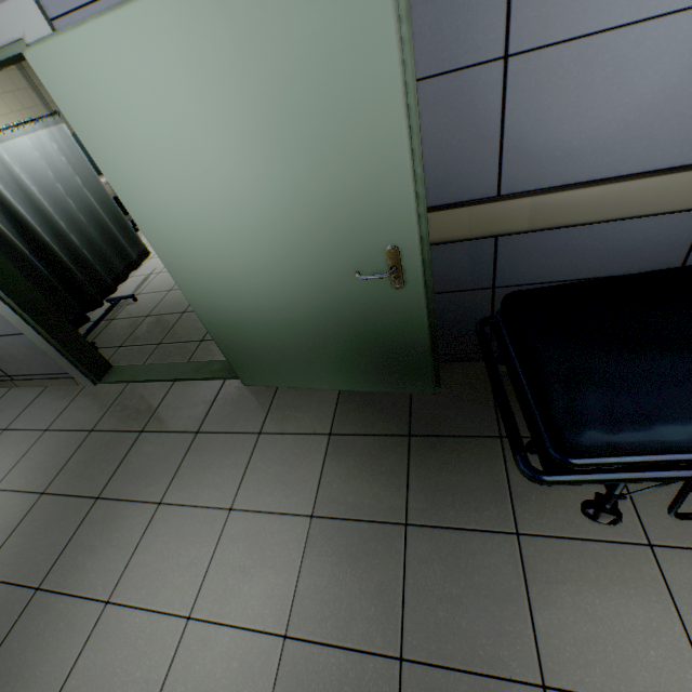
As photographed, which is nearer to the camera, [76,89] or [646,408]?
[646,408]

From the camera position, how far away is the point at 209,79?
1251 mm

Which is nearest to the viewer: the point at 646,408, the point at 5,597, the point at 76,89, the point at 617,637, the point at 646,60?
the point at 646,408

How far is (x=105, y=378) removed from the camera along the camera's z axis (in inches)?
125

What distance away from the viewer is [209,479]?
216cm

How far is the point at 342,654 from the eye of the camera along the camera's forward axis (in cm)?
141

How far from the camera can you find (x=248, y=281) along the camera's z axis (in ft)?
6.23

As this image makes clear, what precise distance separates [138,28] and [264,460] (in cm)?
207

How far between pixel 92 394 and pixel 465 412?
3.16m

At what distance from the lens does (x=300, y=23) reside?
1.08 m

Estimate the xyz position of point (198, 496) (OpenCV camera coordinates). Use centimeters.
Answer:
(-89, 91, 209)

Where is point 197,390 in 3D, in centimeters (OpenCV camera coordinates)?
(-120, 36, 280)

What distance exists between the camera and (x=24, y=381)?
3.37m

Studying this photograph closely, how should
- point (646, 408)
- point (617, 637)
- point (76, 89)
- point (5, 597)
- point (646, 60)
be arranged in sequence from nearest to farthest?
point (646, 408) < point (646, 60) < point (617, 637) < point (76, 89) < point (5, 597)

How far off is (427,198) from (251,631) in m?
2.10

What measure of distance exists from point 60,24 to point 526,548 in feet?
9.44

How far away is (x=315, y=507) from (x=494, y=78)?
2.07 meters

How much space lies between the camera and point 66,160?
12.4 ft

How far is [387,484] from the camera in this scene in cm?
187

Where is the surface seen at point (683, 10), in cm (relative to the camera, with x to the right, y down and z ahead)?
(104, -104, 107)

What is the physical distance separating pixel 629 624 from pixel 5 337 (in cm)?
441

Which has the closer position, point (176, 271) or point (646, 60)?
point (646, 60)

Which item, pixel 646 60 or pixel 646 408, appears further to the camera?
pixel 646 60
